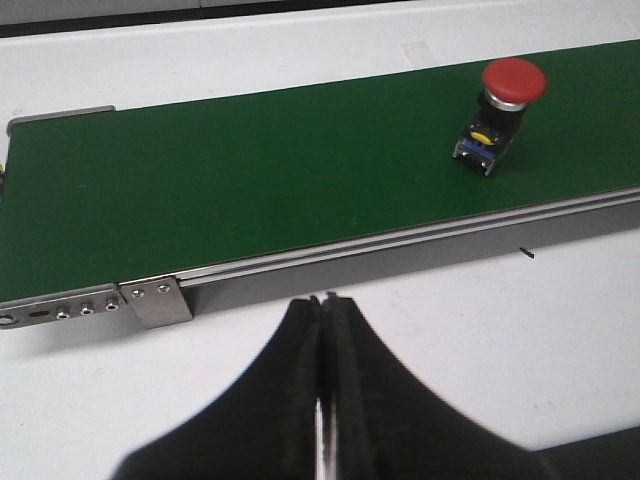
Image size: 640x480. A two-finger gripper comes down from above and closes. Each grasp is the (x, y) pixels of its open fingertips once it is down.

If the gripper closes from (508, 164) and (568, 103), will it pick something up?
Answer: No

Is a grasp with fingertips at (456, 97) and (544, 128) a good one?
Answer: Yes

